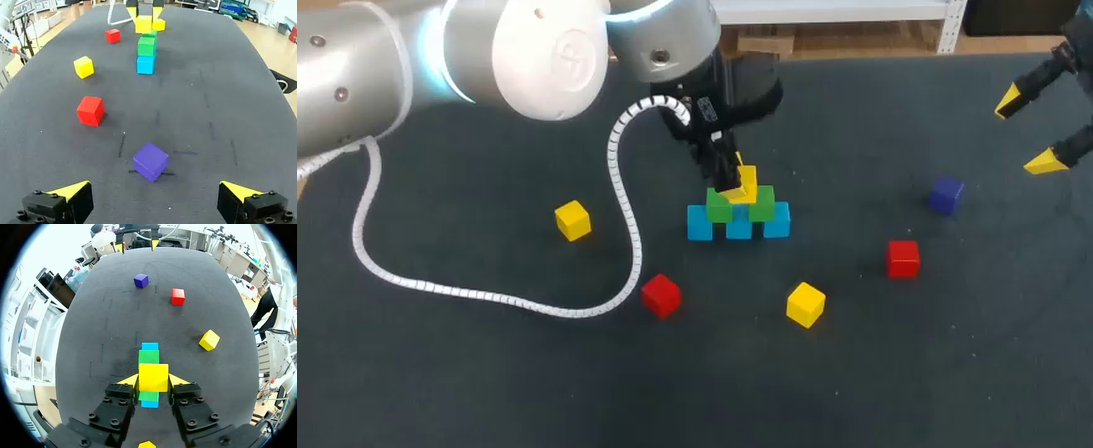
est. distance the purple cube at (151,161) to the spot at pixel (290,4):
514.9 cm
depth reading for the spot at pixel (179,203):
17.9 cm
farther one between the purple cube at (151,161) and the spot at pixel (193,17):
the spot at pixel (193,17)
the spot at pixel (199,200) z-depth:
18.0 cm
